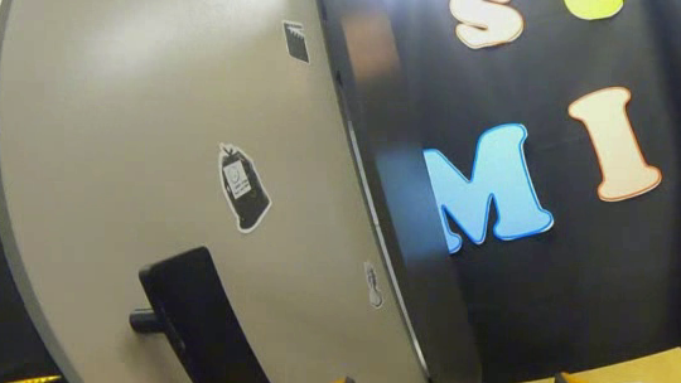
The depth of point [402, 33] is 1055 millimeters.
The depth of point [529, 198] is 877 millimeters.
The depth of point [401, 110] is 603 millimeters.
The depth of point [295, 15] is 369 millimeters.
